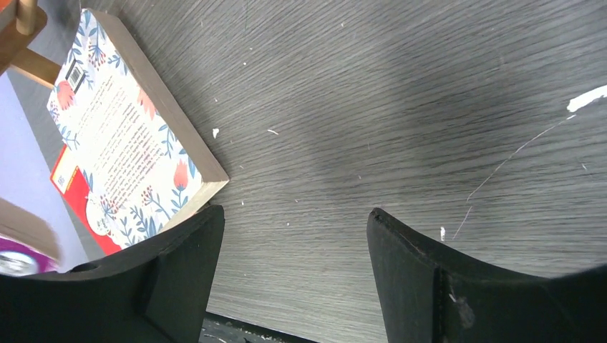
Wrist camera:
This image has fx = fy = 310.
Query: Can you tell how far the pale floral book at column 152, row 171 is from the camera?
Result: Around 259 millimeters
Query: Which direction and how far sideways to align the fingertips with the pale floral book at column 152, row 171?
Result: Left: 120 millimeters
